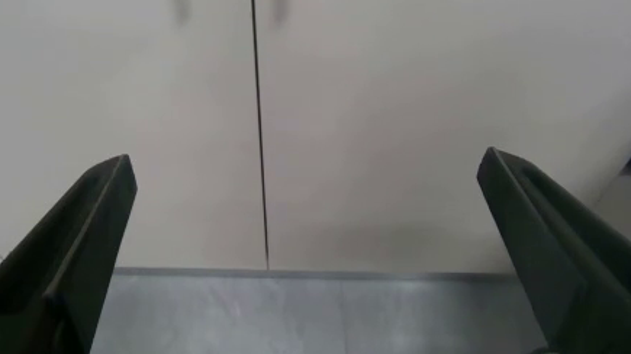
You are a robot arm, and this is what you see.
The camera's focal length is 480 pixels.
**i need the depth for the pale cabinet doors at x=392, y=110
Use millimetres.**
About 452 mm.

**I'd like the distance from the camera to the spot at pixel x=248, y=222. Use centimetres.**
Somewhere near 57.7 cm.

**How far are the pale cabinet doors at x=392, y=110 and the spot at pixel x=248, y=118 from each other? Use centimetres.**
Around 13.4 cm.

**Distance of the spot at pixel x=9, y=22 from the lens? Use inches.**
I'd estimate 14.1 in.

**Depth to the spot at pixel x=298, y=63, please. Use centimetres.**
It's about 40.5 cm away.

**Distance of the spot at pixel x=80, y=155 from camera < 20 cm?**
No

